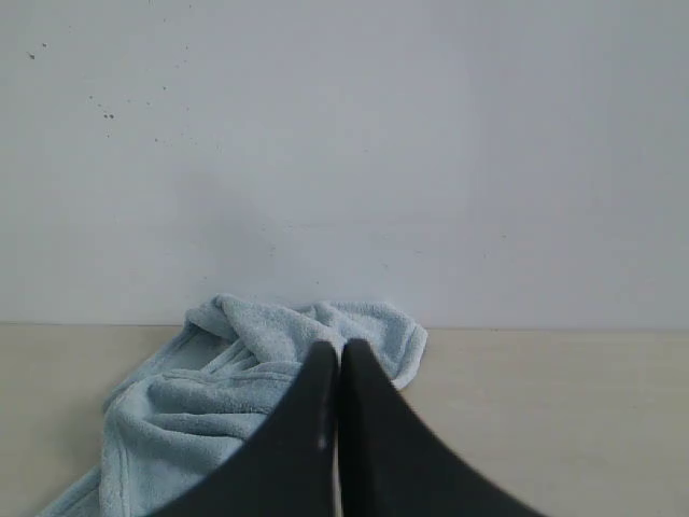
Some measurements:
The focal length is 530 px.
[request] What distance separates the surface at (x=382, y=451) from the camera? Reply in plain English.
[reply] 7.3 centimetres from the camera.
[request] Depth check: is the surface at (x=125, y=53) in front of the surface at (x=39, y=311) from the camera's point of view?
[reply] Yes.
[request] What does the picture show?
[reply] A dark gripper in front of a rumpled light blue towel on a beige surface, with a pale wall behind.
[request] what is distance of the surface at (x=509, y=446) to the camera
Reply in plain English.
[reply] 46.4 centimetres.
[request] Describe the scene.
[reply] A crumpled light blue towel lies on a beige surface in front of a plain pale wall with a few small dark marks. The dark, blurry fingers of a gripper reach up from the bottom edge, partly in front of the towel. The right side of the surface is empty.
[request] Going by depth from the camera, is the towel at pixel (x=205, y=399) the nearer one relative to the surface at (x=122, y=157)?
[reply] Yes.
